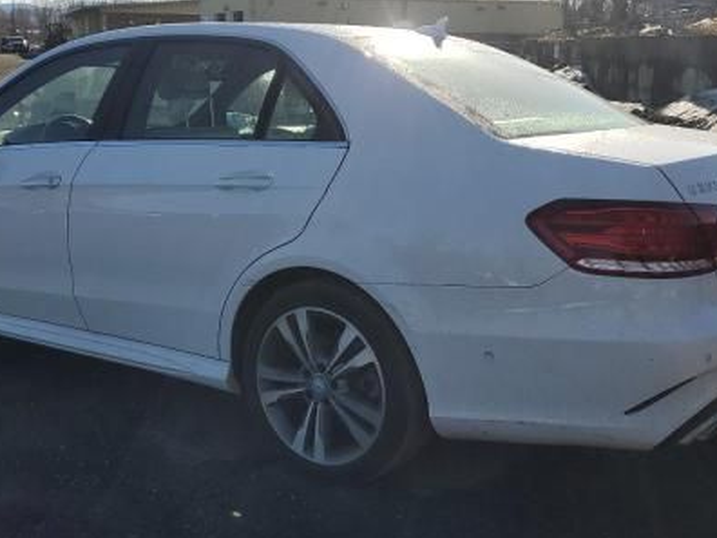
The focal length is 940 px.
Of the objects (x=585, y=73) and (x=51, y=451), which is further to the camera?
(x=585, y=73)

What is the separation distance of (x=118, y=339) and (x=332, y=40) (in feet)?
4.99

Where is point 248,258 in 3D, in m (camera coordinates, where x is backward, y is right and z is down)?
(-3.39, -0.40, -0.04)

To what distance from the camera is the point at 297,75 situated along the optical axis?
349 centimetres

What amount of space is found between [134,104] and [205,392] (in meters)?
1.39

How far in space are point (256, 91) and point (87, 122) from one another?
0.90 meters

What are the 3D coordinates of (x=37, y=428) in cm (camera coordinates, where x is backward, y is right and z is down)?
(-392, -137, 68)

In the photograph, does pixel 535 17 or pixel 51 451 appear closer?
pixel 51 451

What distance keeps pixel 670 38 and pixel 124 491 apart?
15360 millimetres

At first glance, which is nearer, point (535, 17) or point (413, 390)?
point (413, 390)

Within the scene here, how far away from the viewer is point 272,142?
344 centimetres

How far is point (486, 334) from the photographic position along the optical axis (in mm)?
2956

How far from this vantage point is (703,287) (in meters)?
2.83

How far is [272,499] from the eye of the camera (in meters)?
3.37

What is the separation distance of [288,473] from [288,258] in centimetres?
87

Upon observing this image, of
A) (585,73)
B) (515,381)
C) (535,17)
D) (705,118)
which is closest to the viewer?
(515,381)

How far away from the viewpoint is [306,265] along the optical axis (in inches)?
127

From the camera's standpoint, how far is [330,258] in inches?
125

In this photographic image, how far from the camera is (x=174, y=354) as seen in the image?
3.72 meters

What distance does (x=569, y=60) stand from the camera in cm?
2372

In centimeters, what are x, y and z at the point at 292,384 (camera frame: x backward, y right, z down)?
(-349, -25, 43)

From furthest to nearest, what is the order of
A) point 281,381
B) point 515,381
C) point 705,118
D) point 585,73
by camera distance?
point 585,73, point 705,118, point 281,381, point 515,381

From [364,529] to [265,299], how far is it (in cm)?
90
